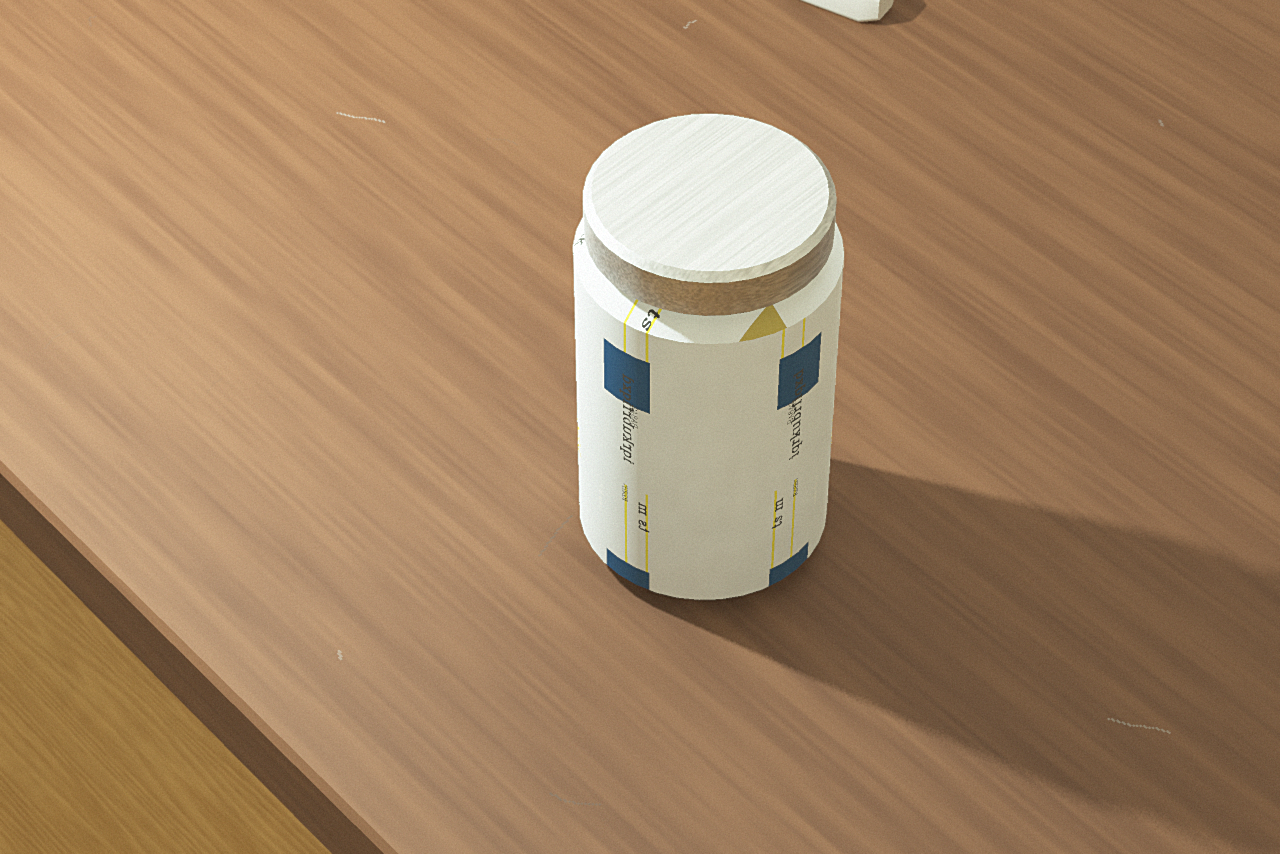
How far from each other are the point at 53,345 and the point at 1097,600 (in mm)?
315

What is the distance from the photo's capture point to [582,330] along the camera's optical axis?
2.407ft

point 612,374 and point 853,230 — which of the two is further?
point 853,230

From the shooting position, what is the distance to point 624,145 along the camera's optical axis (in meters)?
0.727

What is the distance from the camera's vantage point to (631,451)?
0.742 metres

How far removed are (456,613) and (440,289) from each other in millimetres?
129

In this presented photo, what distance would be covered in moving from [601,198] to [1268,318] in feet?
0.811

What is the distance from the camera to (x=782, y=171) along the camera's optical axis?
2.363 ft

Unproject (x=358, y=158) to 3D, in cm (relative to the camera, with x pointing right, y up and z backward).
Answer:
(-8.9, 8.5, -91.1)

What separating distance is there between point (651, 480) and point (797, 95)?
22.8cm

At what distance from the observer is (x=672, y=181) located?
718 millimetres

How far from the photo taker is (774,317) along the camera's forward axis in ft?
2.325

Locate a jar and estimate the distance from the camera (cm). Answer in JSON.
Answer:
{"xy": [706, 354], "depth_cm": 70.8}

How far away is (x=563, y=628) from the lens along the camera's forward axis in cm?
77.6

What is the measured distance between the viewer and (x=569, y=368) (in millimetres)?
845

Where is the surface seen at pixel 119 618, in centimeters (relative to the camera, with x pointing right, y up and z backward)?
(-14.5, -5.3, -80.0)

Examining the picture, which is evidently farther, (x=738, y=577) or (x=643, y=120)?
(x=643, y=120)

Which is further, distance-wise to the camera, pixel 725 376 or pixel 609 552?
pixel 609 552
